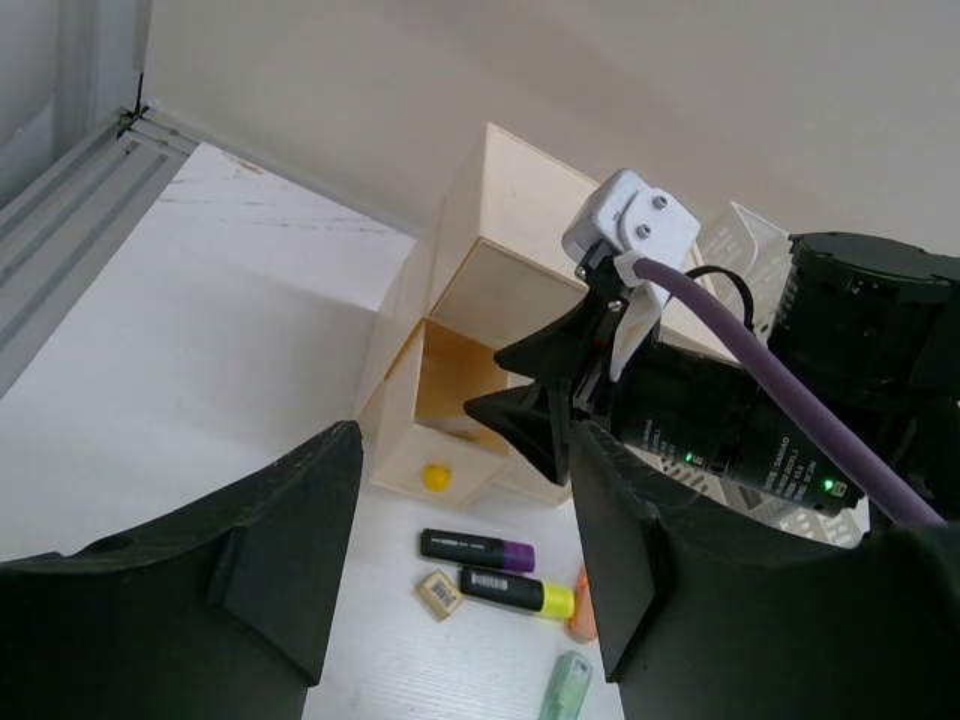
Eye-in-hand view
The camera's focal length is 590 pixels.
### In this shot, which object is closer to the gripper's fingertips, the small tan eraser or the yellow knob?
The yellow knob.

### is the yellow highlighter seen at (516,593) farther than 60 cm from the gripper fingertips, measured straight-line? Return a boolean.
False

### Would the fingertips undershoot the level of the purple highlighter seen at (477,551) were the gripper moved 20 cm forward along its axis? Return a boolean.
False

